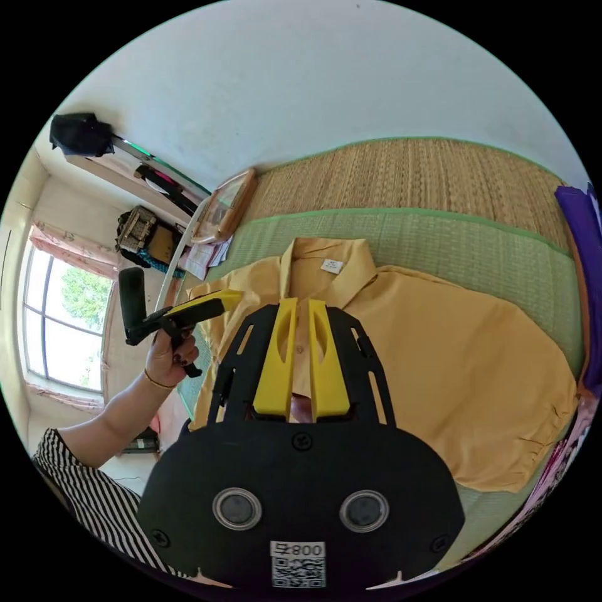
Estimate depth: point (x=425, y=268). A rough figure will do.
Around 0.21m.
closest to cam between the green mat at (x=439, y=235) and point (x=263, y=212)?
The green mat at (x=439, y=235) is closer.
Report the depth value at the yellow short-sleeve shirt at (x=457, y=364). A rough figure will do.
Roughly 0.16m.
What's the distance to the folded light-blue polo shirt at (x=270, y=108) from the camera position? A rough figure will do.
This photo doesn't show any folded light-blue polo shirt.
